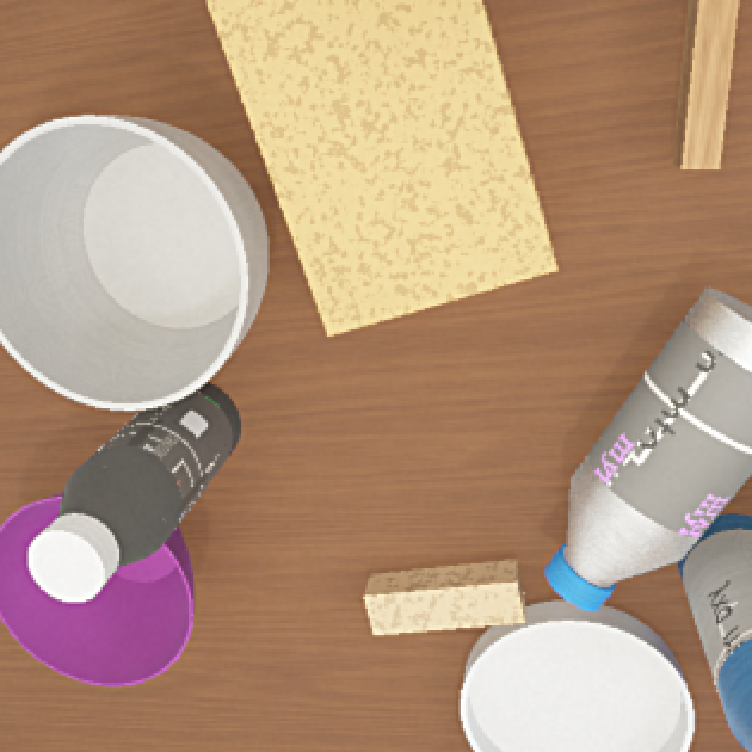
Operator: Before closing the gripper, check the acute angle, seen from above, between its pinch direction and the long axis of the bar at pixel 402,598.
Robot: ~14°
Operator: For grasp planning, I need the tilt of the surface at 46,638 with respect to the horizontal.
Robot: ~71°
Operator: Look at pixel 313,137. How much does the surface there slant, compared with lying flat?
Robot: ~0°
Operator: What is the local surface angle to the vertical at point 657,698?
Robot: ~90°
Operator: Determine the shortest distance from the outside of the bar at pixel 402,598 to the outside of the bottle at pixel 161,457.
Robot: ~0.098 m
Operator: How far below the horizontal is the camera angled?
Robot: ~68°
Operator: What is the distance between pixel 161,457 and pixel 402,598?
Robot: ~0.150 m
